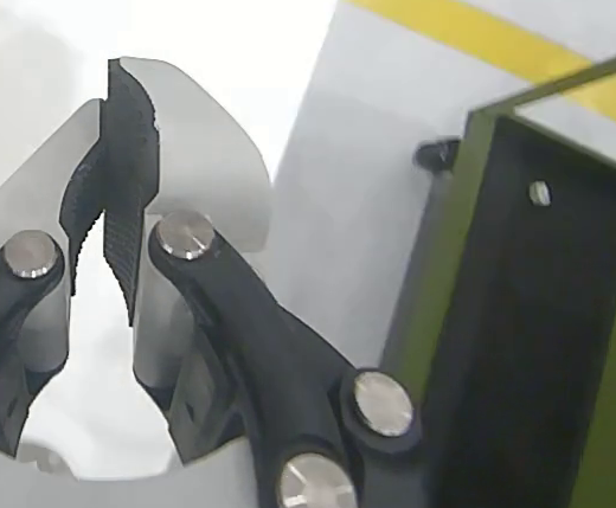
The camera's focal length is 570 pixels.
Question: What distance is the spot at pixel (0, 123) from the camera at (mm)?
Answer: approximately 264mm

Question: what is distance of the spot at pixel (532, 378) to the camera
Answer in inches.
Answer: approximately 38.4in

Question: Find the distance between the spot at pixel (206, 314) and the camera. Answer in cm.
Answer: approximately 8.4cm

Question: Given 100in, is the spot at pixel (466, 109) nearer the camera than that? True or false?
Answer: true

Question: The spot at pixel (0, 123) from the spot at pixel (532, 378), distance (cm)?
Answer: approximately 87.4cm

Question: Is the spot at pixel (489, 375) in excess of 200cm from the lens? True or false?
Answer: false

